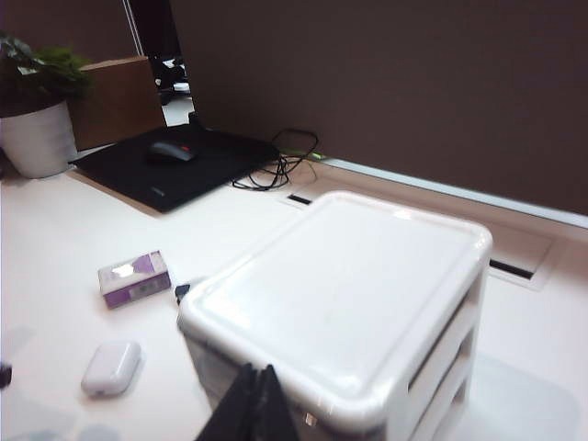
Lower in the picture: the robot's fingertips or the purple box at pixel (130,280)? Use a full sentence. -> The robot's fingertips are lower in the picture.
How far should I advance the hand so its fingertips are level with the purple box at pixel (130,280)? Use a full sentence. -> Depth-wise, along the approach, the purple box at pixel (130,280) lies in front of the fingers by 30.8 cm.
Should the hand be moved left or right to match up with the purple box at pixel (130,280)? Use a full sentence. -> Aligning the TCP with the purple box at pixel (130,280) requires a shift to the left.
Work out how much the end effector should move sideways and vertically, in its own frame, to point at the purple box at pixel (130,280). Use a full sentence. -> To center the purple box at pixel (130,280) on the tool axis, the gripper moves 19.2 cm left and 23.1 cm down.
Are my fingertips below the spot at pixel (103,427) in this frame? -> No.
